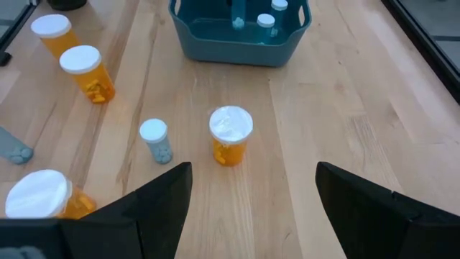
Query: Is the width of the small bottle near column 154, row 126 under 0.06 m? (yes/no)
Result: Yes
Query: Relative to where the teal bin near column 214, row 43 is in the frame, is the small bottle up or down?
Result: Down
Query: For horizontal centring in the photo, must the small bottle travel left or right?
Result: Right
